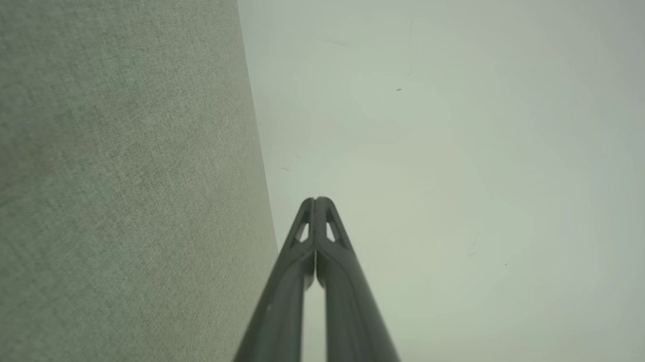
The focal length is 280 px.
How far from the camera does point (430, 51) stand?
1.577 feet

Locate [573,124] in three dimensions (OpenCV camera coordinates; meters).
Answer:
(0.459, -0.105, 0.509)

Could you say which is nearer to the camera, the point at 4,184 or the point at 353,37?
the point at 4,184

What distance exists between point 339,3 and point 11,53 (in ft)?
1.530

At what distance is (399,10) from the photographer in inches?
18.26

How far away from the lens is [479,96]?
1.648 ft

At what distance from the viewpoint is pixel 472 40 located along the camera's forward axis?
0.469m

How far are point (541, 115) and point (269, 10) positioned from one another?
0.516m

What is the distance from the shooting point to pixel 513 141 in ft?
1.736

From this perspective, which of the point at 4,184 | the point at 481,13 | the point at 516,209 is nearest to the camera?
the point at 4,184

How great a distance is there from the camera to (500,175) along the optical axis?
21.95 inches

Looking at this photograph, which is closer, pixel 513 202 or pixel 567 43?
pixel 567 43

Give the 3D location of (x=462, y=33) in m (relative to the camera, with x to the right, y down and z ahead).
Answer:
(0.230, -0.242, 0.467)

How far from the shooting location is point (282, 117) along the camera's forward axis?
0.531 meters

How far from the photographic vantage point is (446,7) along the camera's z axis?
45.5cm

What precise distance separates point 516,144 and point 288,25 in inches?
18.48

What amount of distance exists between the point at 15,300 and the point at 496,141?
0.643 metres

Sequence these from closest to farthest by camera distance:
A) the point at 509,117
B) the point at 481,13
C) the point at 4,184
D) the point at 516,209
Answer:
the point at 4,184, the point at 481,13, the point at 509,117, the point at 516,209

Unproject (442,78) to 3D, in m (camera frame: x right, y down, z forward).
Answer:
(0.208, -0.178, 0.494)

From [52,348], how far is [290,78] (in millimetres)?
478

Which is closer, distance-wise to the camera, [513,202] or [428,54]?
[428,54]

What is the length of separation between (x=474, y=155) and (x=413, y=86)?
18.4cm

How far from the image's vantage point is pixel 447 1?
1.481 feet
